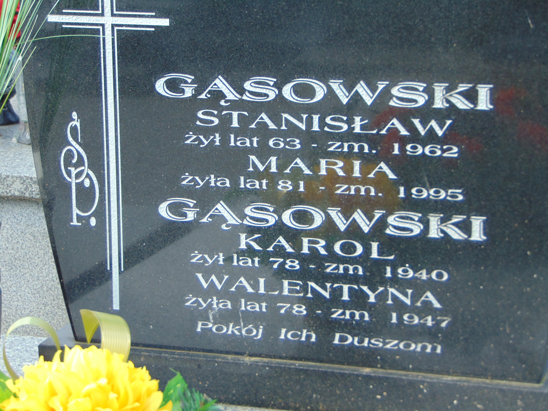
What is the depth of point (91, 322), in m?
2.062
